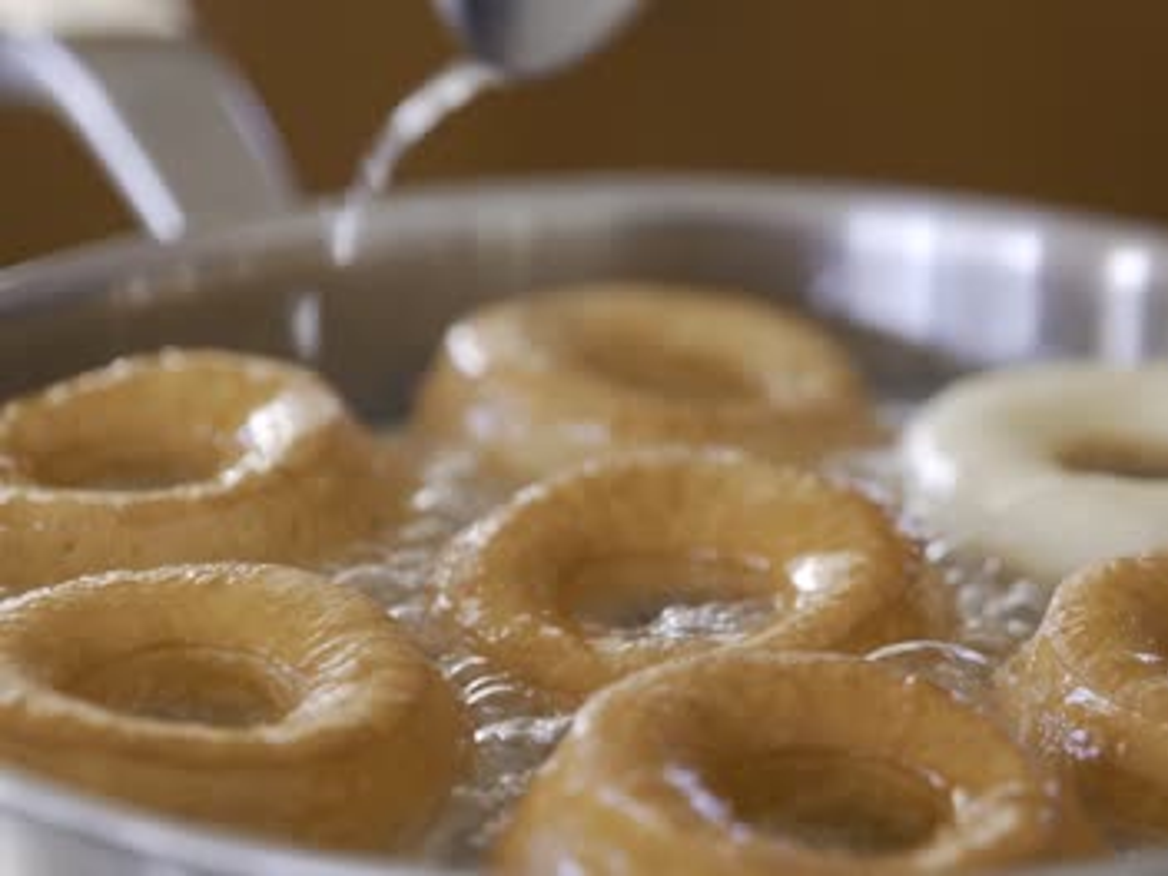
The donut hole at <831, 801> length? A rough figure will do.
My estimate is 35mm.
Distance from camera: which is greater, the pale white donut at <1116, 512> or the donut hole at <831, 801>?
My answer is the pale white donut.
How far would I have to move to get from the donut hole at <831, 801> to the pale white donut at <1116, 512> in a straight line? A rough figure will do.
Close to 122mm.
